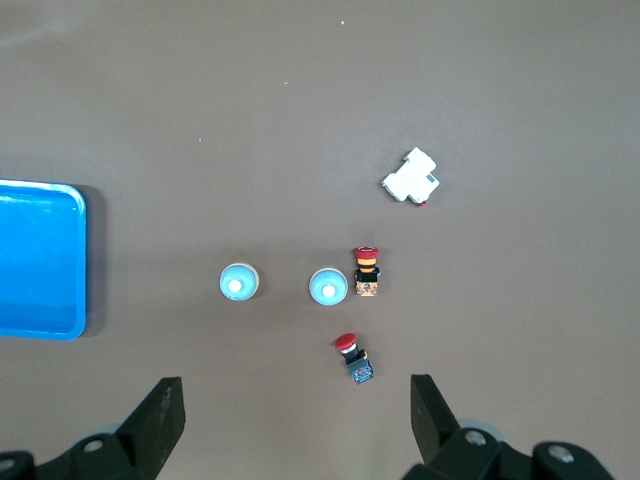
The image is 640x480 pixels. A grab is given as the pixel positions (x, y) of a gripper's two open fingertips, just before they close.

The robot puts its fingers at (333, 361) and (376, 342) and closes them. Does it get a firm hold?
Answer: Yes

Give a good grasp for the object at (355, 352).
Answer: [[340, 362], [370, 347]]

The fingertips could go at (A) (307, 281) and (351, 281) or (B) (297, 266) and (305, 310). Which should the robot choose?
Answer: A

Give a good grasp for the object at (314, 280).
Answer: [[305, 283], [353, 286]]

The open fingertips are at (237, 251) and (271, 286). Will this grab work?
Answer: No

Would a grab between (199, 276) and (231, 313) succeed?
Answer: No

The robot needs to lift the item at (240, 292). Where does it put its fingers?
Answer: [[224, 262], [257, 298]]

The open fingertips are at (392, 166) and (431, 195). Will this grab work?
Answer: Yes

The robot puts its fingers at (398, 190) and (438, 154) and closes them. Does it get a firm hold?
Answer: No

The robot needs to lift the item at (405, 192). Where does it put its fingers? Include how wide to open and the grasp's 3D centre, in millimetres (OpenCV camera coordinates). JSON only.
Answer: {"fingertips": [[393, 163], [431, 199]], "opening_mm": 84, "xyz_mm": [145, -96, 623]}

